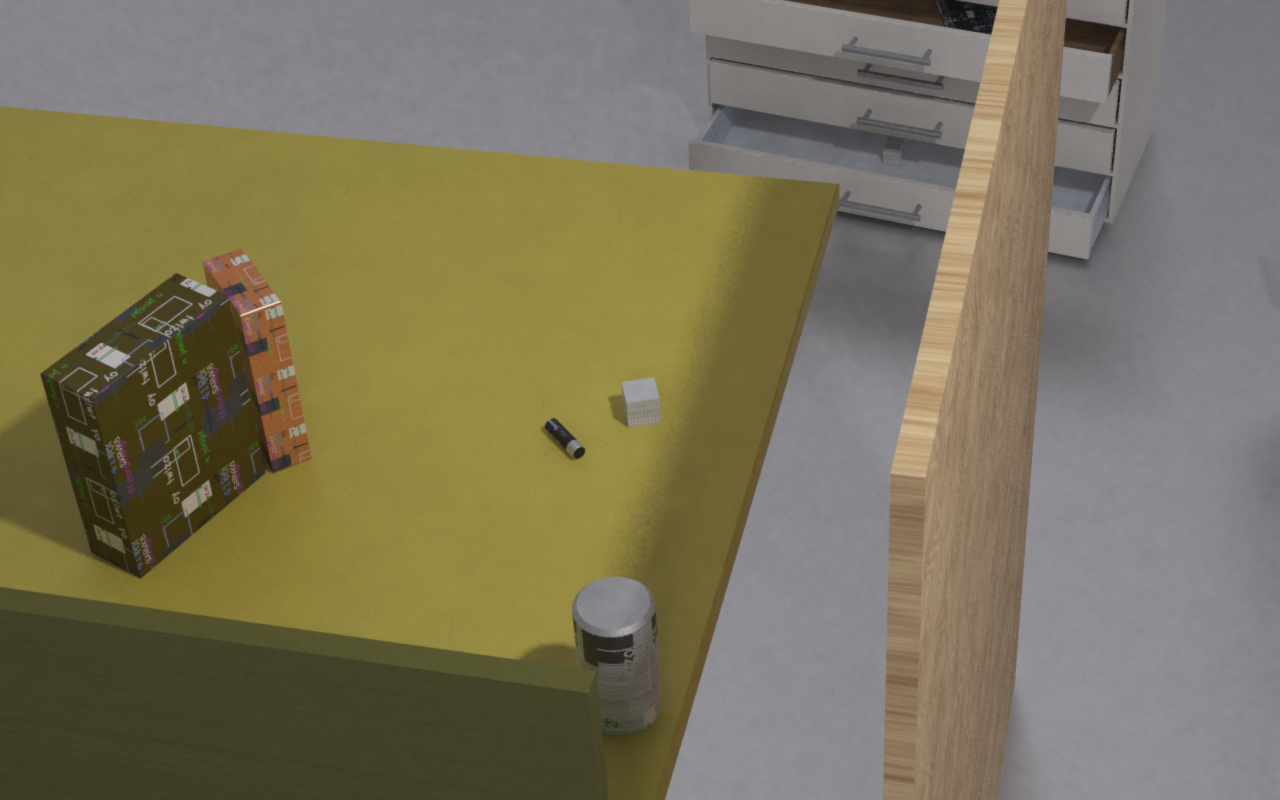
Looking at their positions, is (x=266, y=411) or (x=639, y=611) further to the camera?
(x=266, y=411)

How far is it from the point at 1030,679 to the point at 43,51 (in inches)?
88.28

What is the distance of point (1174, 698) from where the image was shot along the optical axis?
2850 mm

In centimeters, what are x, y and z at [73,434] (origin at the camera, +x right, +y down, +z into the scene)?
(-48.1, 2.9, 196.1)

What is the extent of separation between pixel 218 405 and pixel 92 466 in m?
0.130

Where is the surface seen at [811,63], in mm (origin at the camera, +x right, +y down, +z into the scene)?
(269, -527, 3621)

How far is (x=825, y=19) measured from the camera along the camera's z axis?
11.385ft

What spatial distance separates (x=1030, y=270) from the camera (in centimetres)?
215.1

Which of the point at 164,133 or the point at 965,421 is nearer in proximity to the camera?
the point at 965,421

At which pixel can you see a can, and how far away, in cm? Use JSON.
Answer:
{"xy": [620, 651], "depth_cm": 180.5}

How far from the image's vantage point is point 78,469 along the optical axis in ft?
6.537

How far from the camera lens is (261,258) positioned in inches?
94.34

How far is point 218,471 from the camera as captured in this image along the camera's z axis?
2.079 meters

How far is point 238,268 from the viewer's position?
2.070 meters

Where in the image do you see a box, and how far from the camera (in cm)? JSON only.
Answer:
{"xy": [155, 423], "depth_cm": 198.3}

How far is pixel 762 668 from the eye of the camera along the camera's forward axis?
115.13 inches

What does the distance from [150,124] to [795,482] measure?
1.052m

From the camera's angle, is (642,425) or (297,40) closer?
(642,425)

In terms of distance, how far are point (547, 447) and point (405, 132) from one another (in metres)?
1.849
